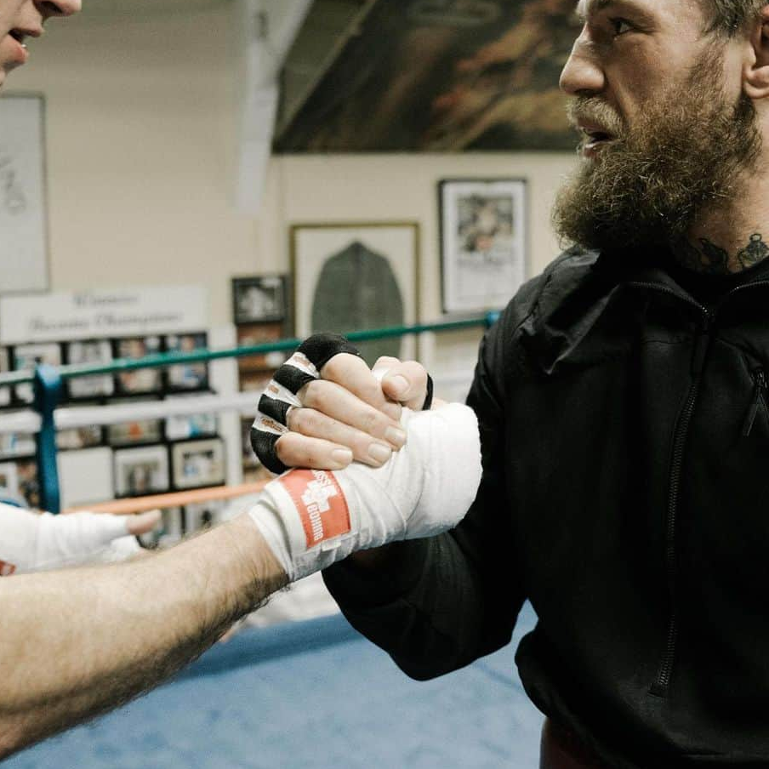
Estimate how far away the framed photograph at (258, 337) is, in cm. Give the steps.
Endpoints: (258, 321), (258, 372)
Actual size ≈ 30.9 cm
Apparent size = 372 - 321 = 51 px
Focal length ≈ 940 px
Distance from the camera = focal length * actual size / apparent size = 940 * 30.9 / 51 = 569.5 cm
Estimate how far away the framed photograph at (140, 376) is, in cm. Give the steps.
Endpoints: (139, 336), (139, 396)
Actual size ≈ 35.4 cm
Apparent size = 396 - 336 = 60 px
Distance from the camera = focal length * actual size / apparent size = 940 * 35.4 / 60 = 554.6 cm
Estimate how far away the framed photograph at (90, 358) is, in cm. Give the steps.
Endpoints: (90, 339), (90, 400)
Actual size ≈ 35.4 cm
Apparent size = 400 - 339 = 61 px
Distance from the camera = focal length * actual size / apparent size = 940 * 35.4 / 61 = 545.5 cm
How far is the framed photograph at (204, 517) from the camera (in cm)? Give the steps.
Endpoints: (183, 515), (222, 515)
Actual size ≈ 23.3 cm
Apparent size = 222 - 183 = 39 px
Distance from the camera = focal length * actual size / apparent size = 940 * 23.3 / 39 = 561.6 cm
